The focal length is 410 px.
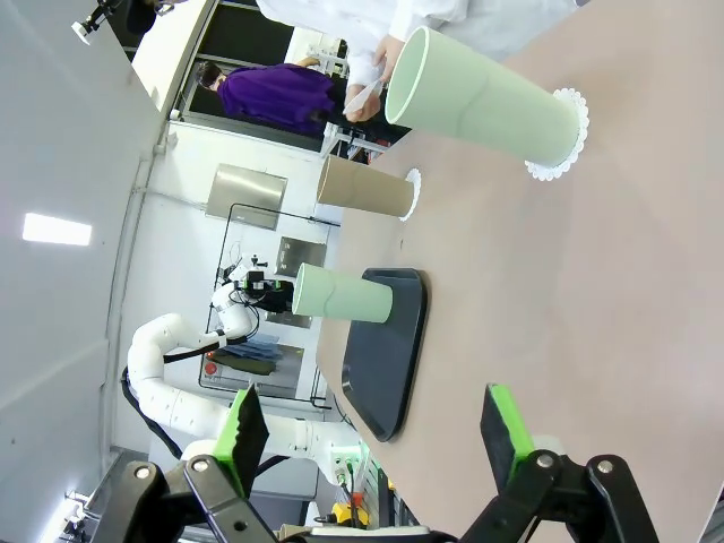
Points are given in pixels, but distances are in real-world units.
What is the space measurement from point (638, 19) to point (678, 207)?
0.177 m

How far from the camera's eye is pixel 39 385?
2.398m

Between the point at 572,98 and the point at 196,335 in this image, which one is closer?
the point at 572,98

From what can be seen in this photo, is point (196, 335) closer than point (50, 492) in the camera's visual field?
Yes

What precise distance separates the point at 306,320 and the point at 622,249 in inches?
170.17

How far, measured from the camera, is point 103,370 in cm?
381.7

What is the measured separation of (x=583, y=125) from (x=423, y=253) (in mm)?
331

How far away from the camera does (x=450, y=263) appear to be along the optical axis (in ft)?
1.698

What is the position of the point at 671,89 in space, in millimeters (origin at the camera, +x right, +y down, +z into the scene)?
(221, -140, 212)

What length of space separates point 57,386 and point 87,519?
54.54 inches

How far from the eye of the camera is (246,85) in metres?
2.183

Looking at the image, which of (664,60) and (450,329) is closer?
(664,60)

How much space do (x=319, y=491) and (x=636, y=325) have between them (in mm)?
4998

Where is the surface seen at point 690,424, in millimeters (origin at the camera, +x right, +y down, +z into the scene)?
(188, 82, 173)

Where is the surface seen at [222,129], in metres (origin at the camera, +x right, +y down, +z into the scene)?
(-1.669, -1.795, 4.361)

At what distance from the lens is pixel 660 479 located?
18.1 centimetres

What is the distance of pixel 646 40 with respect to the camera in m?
0.231

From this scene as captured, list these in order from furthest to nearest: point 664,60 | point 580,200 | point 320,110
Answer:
point 320,110, point 580,200, point 664,60

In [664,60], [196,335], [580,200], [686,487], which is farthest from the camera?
[196,335]

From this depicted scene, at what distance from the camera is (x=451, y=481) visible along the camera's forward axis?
404 millimetres

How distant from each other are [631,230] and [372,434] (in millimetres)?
528

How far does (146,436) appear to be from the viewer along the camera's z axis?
13.430ft

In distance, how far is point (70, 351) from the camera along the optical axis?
2967 millimetres
